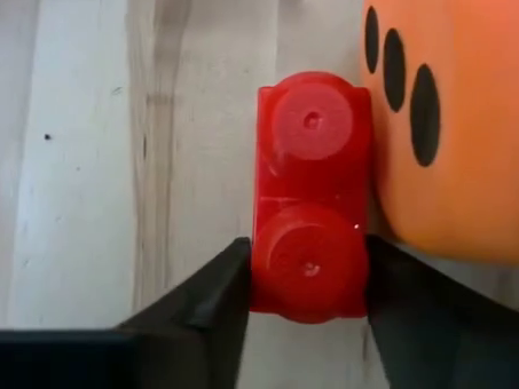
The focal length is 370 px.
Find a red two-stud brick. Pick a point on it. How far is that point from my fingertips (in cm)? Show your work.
Where the fingertips would meet: at (308, 251), depth ≈ 11.0 cm
Red two-stud brick: at (311, 195), depth ≈ 9.0 cm
Forward = object depth - fingertip depth = 9.0 - 11.0 = -2.0 cm
Right of the fingertips ≈ -0.1 cm
Down from the fingertips ≈ -1.7 cm
Straight-line distance = √(forward² + right² + down²) = √((-2.0)² + (-0.1)² + (-1.7)²) = 2.6 cm
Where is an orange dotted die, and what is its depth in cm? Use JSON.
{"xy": [511, 114], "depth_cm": 4.6}
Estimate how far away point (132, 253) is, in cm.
12.1
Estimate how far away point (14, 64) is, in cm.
13.1
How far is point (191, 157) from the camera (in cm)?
12.3
